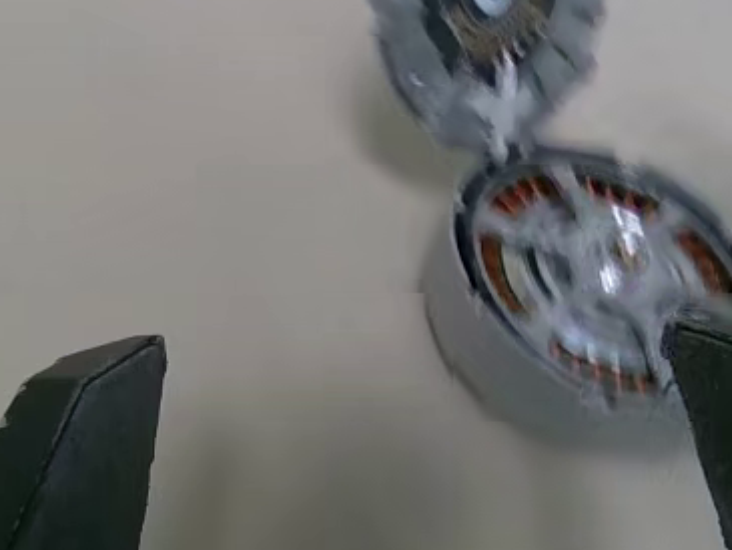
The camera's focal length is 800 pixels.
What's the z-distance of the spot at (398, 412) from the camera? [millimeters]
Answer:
192 mm
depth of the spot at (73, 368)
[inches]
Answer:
3.4 in
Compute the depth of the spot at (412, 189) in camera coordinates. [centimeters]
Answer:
24.5 cm
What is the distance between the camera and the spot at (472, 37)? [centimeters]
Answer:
21.5 cm
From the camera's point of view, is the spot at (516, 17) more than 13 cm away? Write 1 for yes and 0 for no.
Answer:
1
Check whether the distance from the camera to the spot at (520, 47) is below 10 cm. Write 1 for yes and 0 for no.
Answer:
0
